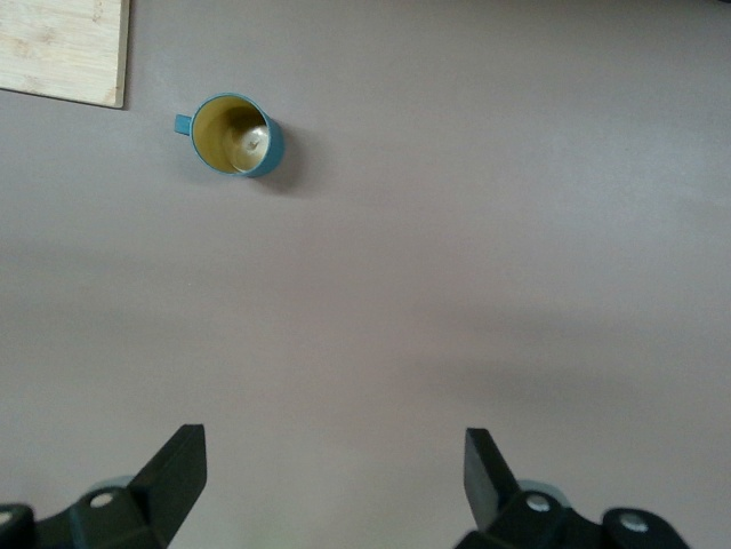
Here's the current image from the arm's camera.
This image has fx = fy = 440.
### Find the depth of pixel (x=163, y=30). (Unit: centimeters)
approximately 51.8 centimeters

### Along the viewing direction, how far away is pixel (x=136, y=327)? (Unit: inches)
approximately 23.1 inches

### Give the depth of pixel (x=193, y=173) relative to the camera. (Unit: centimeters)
approximately 54.9 centimeters

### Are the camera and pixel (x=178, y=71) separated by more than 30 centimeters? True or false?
true

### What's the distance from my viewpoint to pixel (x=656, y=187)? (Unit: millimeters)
approximately 551 millimeters

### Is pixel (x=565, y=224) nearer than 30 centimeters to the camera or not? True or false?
false

